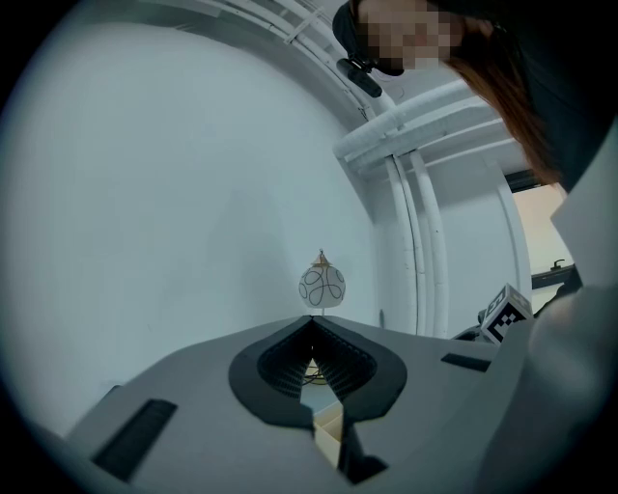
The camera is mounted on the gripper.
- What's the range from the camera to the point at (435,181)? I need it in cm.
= 87.3
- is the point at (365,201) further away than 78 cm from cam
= Yes.
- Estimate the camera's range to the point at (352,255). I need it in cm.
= 92.3
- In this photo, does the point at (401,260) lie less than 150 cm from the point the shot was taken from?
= Yes.
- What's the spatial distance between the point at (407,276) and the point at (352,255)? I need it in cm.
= 37.2
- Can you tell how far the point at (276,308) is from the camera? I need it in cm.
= 51.1
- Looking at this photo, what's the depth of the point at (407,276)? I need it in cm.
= 78.8
